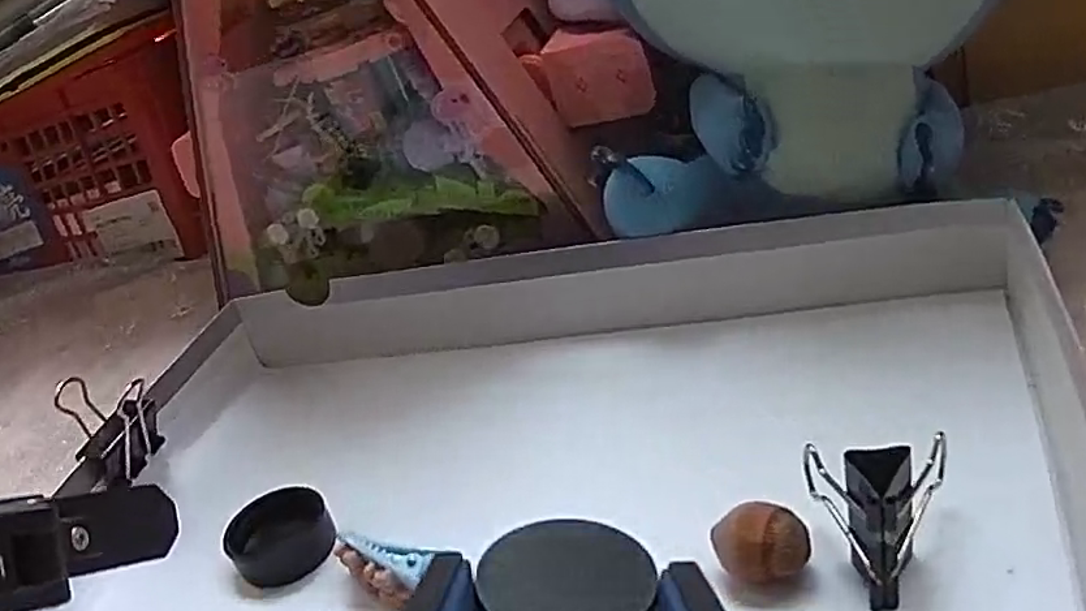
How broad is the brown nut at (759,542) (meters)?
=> 0.024 m
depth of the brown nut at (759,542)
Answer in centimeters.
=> 21.9 cm
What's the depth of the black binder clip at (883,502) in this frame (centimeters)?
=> 20.1 cm
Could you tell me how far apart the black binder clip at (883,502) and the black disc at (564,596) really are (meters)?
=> 0.093 m
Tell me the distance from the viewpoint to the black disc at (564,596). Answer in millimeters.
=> 139 mm
